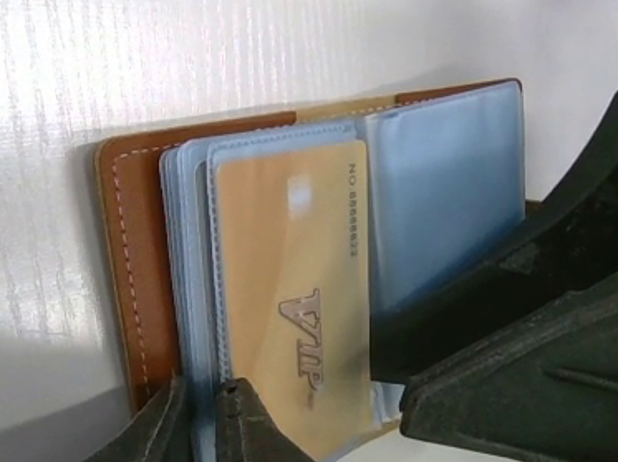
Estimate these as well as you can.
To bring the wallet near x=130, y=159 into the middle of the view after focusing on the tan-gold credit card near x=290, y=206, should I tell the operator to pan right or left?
left
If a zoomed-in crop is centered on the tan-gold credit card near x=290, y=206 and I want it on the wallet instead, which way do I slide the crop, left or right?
left
